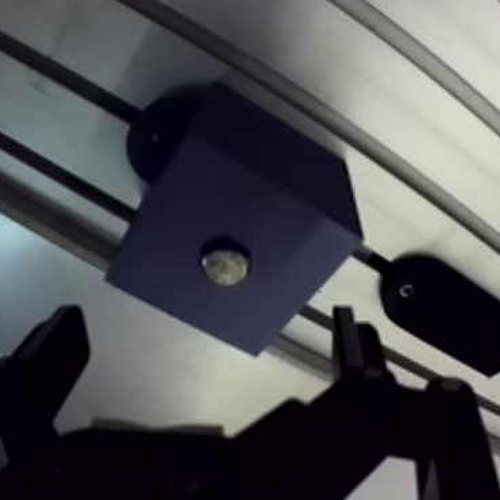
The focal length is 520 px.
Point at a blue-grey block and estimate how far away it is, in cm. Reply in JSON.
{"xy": [252, 187], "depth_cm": 17.8}
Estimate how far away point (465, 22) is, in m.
0.208
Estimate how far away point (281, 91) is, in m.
0.233
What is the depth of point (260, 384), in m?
0.323
